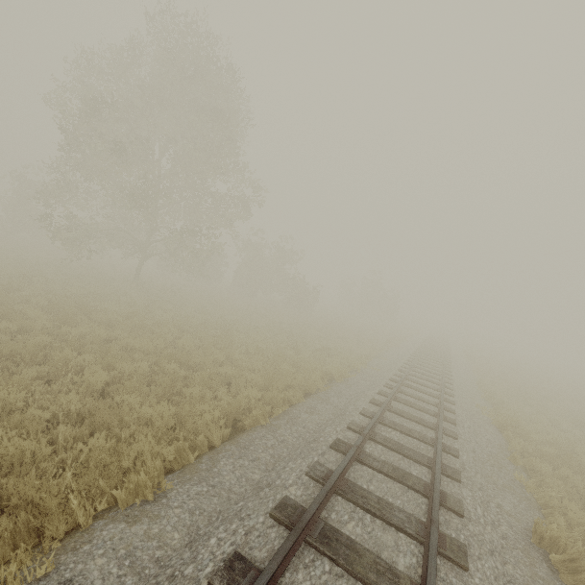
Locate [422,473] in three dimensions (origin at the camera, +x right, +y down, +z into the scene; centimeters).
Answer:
(267, 373, 644)

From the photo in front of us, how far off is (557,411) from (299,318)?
57.4 ft

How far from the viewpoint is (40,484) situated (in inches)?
162

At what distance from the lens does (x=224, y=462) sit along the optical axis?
5.36m

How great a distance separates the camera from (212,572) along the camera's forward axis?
3.31 m

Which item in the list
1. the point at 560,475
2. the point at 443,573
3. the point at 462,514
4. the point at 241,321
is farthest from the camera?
the point at 241,321

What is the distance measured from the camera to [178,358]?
10289 millimetres

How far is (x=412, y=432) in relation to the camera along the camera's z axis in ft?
26.8

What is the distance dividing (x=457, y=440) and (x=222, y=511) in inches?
280

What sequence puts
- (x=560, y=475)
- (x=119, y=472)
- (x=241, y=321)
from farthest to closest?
(x=241, y=321) → (x=560, y=475) → (x=119, y=472)

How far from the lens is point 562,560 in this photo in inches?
196

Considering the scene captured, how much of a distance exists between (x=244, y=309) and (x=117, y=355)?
14.0 m

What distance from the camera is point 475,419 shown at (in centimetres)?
1137

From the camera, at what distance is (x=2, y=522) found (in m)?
3.59

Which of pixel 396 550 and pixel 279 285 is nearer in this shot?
pixel 396 550

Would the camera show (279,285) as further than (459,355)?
Yes

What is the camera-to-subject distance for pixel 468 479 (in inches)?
263

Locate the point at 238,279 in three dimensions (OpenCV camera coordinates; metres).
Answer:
(-5.82, -1.42, 33.06)

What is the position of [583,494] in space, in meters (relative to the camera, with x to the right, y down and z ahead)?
(7.45, 5.17, 8.08)

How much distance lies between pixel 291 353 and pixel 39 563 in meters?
11.3

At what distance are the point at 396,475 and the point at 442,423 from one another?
378 cm
